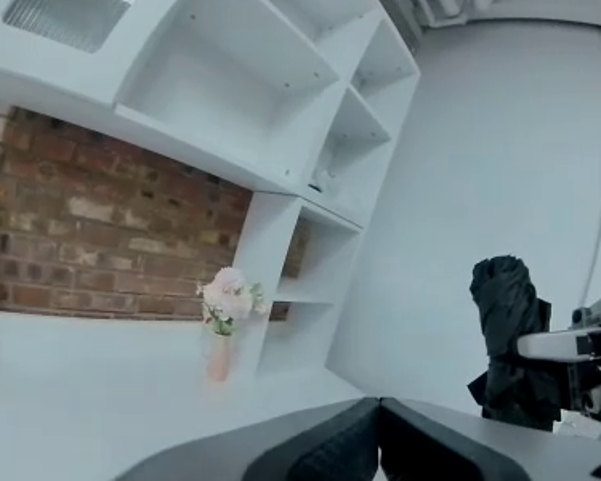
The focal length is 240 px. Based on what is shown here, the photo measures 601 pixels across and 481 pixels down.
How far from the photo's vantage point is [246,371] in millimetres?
605

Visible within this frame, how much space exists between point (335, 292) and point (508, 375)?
0.649 m

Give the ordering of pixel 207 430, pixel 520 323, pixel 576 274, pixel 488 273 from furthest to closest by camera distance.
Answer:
pixel 576 274 → pixel 207 430 → pixel 488 273 → pixel 520 323

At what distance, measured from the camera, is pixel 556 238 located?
54.8cm

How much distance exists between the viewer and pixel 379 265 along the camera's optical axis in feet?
3.498

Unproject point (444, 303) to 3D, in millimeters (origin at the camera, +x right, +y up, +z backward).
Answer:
(552, -240, -803)

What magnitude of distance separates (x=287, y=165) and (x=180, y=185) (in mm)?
319

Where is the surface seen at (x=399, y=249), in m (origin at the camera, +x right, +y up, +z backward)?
(0.432, -0.032, -1.009)

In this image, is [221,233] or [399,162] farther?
[399,162]

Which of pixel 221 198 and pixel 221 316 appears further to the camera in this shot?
pixel 221 198

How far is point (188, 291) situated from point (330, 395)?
0.543 meters

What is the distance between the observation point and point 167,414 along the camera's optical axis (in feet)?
1.380

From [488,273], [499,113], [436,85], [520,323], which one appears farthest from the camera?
[436,85]

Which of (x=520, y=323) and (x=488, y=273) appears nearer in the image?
(x=520, y=323)

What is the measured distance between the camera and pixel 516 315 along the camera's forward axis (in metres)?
0.161

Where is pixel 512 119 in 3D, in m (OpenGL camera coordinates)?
(0.857, 0.580, -0.757)

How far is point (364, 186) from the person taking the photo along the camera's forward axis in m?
0.795

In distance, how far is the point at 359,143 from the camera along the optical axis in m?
0.854

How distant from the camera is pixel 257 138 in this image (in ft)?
2.405

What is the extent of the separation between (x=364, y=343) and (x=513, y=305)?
0.954 m

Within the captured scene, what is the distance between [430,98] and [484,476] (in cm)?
146.7

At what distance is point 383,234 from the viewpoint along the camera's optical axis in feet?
3.564

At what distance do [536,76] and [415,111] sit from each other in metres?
0.632
